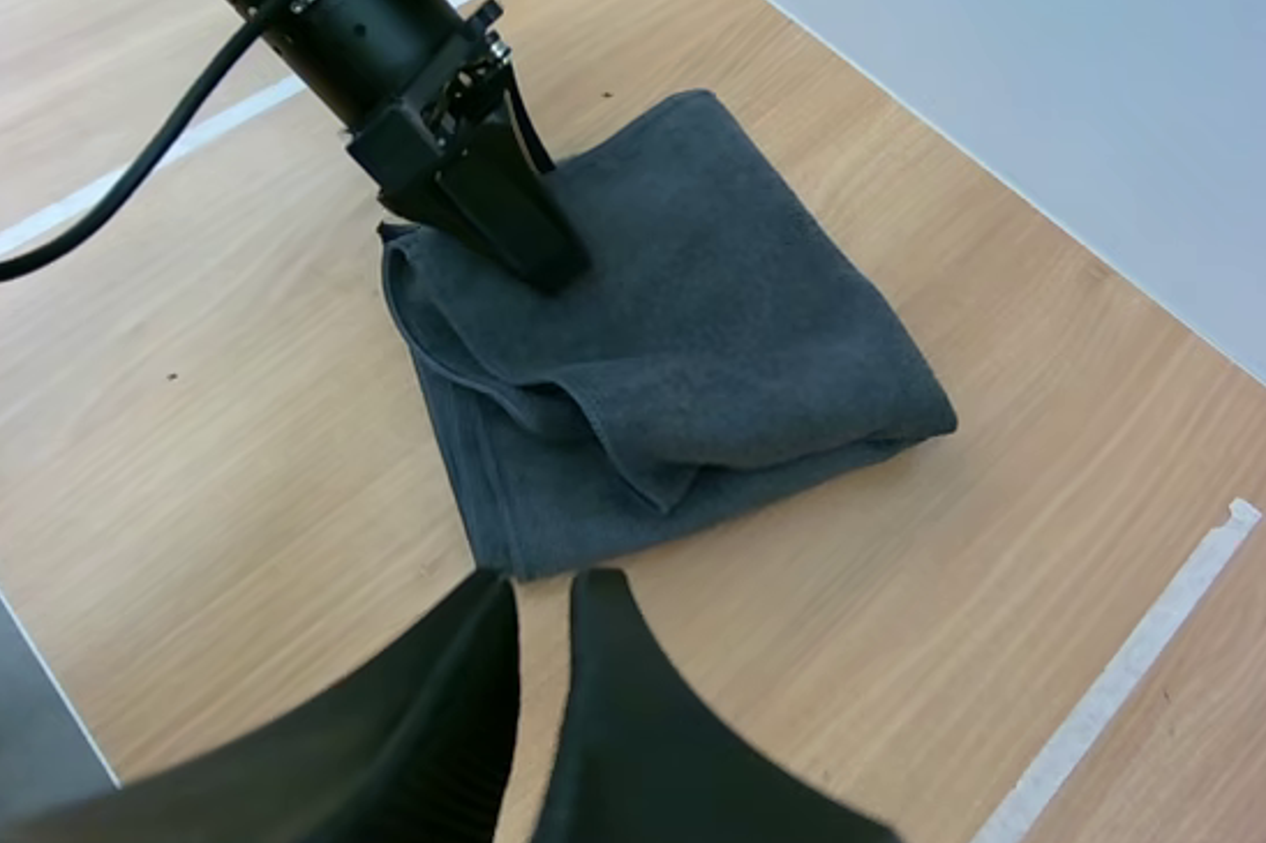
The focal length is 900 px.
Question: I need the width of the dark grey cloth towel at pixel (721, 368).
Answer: It's about 0.178 m across.

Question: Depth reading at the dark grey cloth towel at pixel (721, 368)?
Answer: Estimated at 0.346 m.

